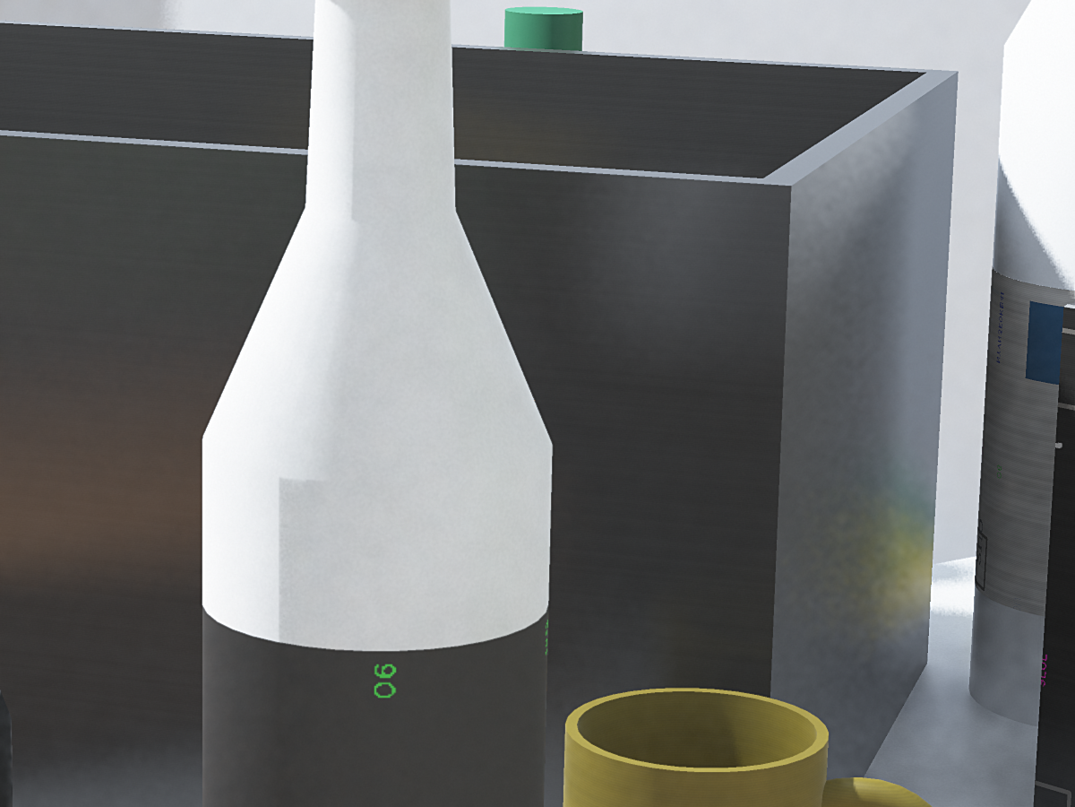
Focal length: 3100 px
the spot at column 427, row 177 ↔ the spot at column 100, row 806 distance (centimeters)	33.2
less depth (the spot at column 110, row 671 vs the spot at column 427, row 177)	spot at column 427, row 177
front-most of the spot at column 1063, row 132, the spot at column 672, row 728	spot at column 672, row 728
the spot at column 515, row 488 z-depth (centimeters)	65.3
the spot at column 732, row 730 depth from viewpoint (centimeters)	83.4
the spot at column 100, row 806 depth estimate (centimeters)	91.7
